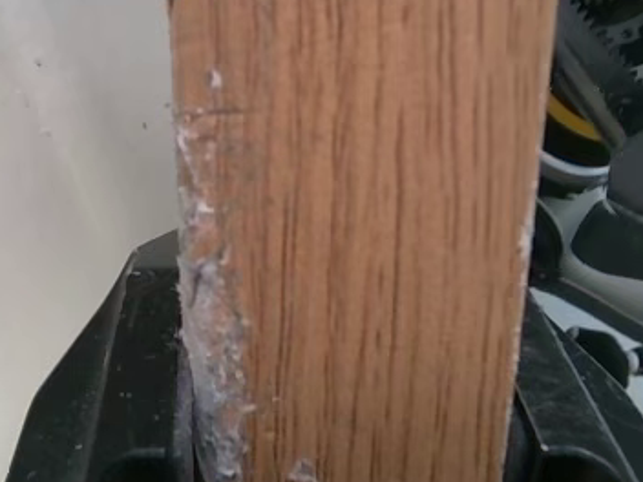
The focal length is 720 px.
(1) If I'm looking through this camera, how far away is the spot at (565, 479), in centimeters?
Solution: around 7 cm
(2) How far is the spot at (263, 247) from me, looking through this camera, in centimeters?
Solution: around 6 cm
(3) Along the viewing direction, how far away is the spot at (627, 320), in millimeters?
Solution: around 300 mm
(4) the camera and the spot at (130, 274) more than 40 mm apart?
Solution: yes
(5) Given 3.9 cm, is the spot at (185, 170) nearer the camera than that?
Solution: no
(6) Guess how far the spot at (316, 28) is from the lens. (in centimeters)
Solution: around 6 cm
